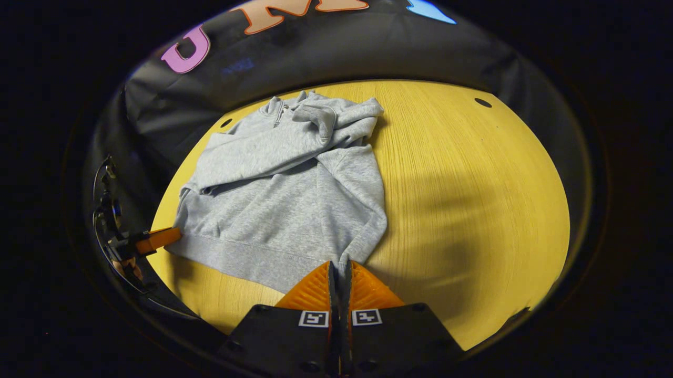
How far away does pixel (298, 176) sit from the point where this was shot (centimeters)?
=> 23.0cm.
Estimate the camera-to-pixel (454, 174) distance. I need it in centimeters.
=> 19.2cm.
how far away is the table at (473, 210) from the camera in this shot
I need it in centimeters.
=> 15.9cm.
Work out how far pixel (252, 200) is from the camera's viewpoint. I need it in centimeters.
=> 22.2cm.
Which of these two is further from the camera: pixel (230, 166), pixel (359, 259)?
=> Pixel (230, 166).
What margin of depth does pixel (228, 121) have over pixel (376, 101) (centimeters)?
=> 23.2cm.
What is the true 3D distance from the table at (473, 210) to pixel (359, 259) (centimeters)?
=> 15.7cm.
